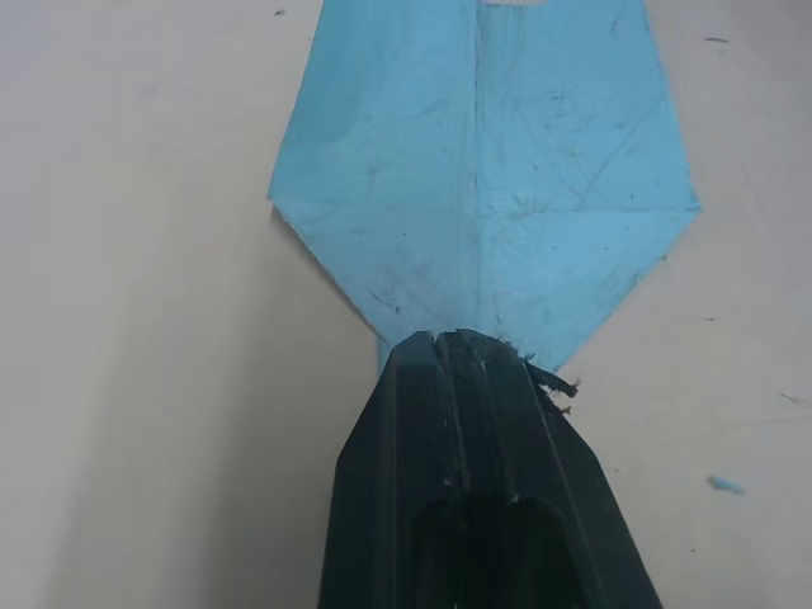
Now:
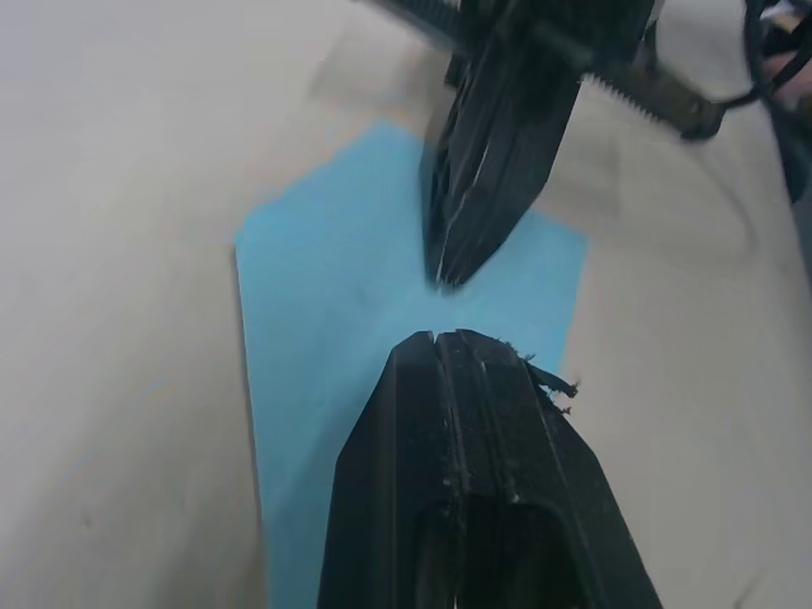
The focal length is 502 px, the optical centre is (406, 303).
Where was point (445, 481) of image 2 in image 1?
on the gripper
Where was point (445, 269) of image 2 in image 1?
moved
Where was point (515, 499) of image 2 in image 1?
on the gripper
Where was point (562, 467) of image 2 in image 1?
on the gripper
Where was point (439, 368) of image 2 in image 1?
on the gripper
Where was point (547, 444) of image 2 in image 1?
on the gripper
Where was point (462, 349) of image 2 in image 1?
on the gripper
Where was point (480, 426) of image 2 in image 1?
on the gripper
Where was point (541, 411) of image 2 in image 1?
on the gripper
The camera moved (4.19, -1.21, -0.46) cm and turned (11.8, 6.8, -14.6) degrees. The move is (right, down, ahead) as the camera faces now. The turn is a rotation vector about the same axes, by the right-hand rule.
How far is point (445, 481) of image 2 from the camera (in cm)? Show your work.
Same point in image 1: it moves with the camera, so can't triangulate
Depth by eye ~ 5.7 cm
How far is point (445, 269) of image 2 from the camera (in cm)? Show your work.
Same point in image 1: it moved, so can't triangulate
Depth by eye ~ 12.4 cm
